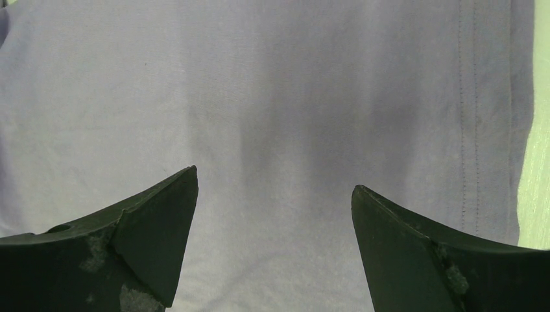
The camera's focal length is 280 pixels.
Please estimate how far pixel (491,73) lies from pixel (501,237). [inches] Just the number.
3.6
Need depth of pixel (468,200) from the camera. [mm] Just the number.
159
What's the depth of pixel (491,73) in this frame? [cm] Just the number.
14.3
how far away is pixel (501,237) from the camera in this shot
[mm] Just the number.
157
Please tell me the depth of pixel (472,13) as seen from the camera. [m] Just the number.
0.141
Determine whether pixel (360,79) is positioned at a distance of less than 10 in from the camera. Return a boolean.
True
